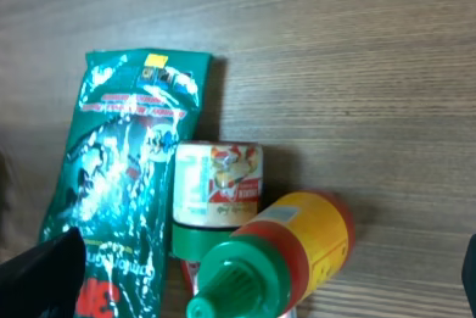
Q1. Current distance from fingertips to the green lid at (241, 300)?
Options: 77 mm | 108 mm
A1. 77 mm

Q2. Current distance from fingertips to the bottle at (262, 269)?
Options: 153 mm | 83 mm
A2. 83 mm

Q3. Current distance from fingertips to the packet at (138, 107)?
Options: 277 mm | 548 mm
A3. 277 mm

